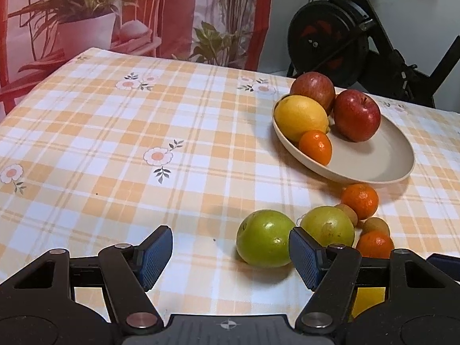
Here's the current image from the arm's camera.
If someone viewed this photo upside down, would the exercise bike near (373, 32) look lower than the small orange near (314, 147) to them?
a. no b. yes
b. yes

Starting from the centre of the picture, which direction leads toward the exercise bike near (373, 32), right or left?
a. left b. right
b. right

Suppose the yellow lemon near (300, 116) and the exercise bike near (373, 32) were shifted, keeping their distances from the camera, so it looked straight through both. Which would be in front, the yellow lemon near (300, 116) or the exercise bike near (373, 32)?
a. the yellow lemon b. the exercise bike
a. the yellow lemon

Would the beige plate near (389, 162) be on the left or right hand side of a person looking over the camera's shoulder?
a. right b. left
a. right

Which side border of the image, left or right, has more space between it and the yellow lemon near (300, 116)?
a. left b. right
a. left

